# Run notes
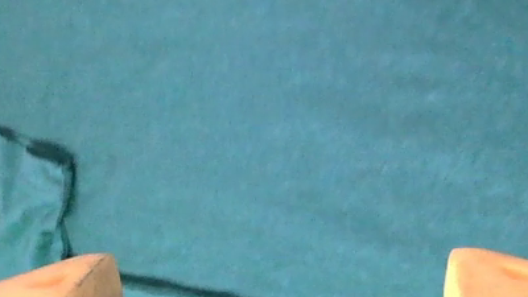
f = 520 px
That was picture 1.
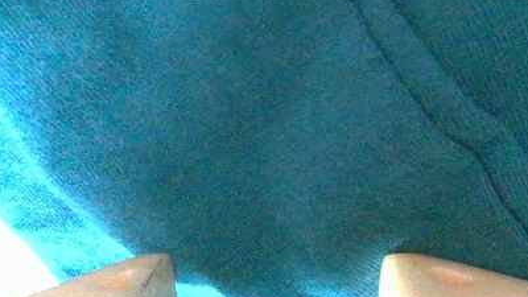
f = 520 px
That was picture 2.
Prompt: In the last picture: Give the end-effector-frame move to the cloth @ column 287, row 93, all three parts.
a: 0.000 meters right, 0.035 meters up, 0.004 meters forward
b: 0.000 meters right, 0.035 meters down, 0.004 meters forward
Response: a

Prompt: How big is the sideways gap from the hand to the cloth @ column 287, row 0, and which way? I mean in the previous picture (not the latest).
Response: 0.005 meters right.

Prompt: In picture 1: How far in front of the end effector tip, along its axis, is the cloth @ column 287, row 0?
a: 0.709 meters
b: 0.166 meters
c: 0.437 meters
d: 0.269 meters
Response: b

